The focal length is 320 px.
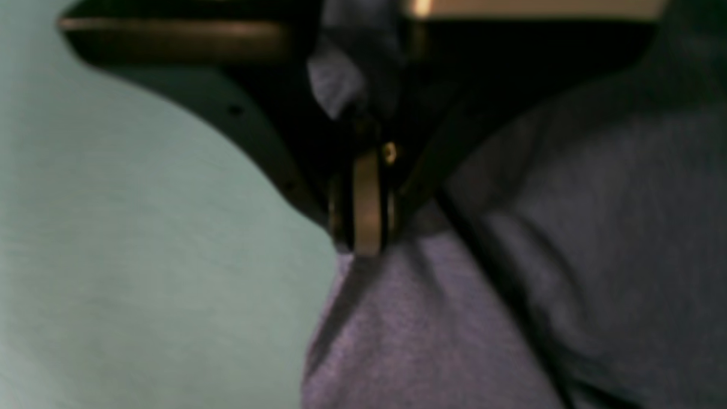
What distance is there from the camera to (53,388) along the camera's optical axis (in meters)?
0.175

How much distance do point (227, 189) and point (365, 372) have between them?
0.114 m

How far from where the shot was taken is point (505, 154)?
15.2cm

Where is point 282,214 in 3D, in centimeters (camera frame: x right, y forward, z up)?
(-4.0, 15.8, -0.5)

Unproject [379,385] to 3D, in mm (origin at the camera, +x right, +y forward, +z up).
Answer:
(8, 161, -90)

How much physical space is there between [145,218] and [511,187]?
0.589 ft

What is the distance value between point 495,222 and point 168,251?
0.535ft

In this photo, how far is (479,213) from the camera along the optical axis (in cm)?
15.5

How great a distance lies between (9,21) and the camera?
5.77 inches

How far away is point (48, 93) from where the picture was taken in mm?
152

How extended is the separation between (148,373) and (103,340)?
3.0cm

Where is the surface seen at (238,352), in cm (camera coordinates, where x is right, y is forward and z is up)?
(-6.6, 16.9, -7.8)

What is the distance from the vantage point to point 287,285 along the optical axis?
0.534 ft

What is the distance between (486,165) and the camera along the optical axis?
0.153 meters

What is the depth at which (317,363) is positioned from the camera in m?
0.160

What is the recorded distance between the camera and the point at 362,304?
0.154m

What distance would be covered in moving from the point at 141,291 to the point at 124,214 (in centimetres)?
4.0

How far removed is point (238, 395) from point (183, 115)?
147 mm
